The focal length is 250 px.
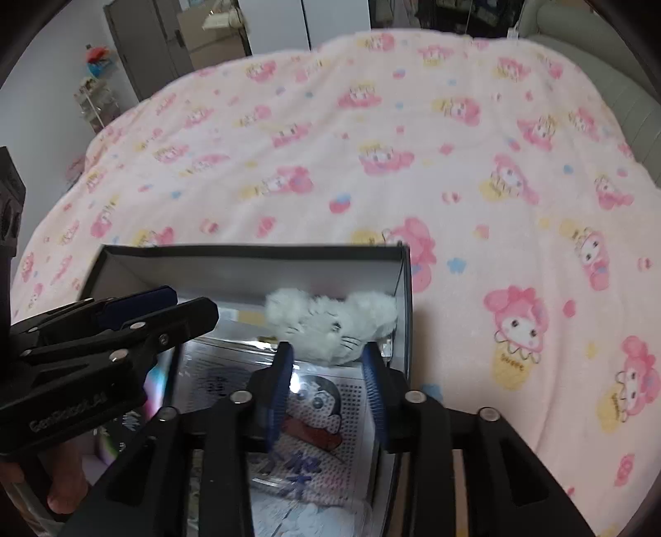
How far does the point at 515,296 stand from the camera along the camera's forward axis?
0.637 feet

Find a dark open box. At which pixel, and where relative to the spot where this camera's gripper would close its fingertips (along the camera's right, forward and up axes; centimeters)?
(248, 251), offset (-5.3, 3.5, 5.7)

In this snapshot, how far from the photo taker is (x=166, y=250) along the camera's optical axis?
0.575ft

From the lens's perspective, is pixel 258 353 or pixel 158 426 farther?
pixel 258 353

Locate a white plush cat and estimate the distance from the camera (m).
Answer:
(330, 326), 0.170 m

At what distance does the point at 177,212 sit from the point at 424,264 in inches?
13.17

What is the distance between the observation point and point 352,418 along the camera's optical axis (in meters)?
0.16

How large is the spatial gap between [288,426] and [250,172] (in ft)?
1.15

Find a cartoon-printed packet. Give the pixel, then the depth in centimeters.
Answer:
[315,414], 16.4 centimeters

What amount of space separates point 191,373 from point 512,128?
0.55 metres

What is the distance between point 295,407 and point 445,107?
19.78 inches

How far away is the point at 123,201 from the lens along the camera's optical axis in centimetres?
35.0

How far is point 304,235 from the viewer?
0.29 meters

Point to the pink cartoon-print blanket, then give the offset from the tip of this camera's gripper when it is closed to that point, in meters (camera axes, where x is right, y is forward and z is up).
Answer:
(412, 145), offset (0.133, 0.212, 0.252)

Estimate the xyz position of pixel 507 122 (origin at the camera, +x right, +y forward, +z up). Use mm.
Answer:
(308, 285, 272)

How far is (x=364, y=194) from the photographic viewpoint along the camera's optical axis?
307 millimetres

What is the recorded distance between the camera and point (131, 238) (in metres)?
0.31

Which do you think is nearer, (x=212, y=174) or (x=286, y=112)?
(x=212, y=174)

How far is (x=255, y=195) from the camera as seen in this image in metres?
0.33

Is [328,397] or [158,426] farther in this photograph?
[328,397]

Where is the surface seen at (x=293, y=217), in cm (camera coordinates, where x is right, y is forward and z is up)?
(-4.1, 30.2, 7.9)
